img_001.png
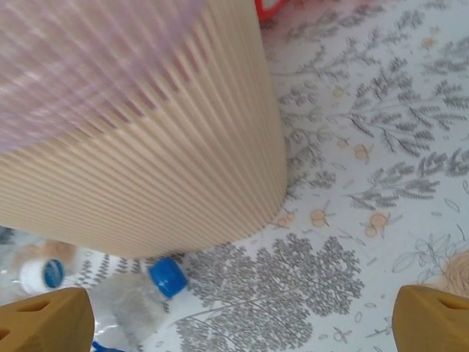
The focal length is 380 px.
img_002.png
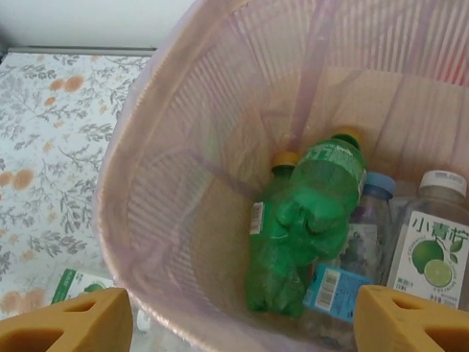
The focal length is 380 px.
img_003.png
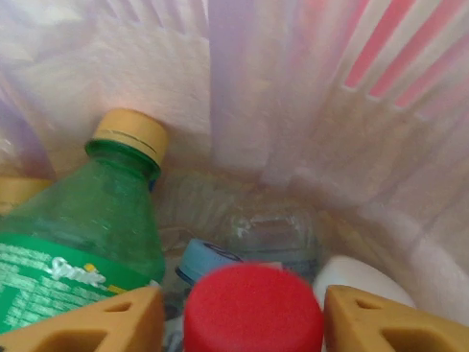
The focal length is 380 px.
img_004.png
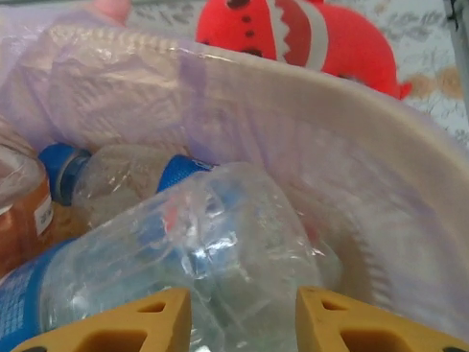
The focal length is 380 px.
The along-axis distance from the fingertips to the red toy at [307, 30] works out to 11.7 inches.
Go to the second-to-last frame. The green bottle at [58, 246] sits 4.4 inches from the camera.
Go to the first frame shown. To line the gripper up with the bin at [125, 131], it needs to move 1.9 inches to the left.
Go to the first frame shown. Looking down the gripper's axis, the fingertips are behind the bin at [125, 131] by 3.2 inches.
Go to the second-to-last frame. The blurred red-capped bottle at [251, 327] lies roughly 0.8 inches from the fingertips.
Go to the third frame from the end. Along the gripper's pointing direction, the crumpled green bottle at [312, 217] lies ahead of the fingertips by 7.4 inches.
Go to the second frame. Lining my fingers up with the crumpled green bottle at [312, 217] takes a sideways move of 2.3 inches to the right.
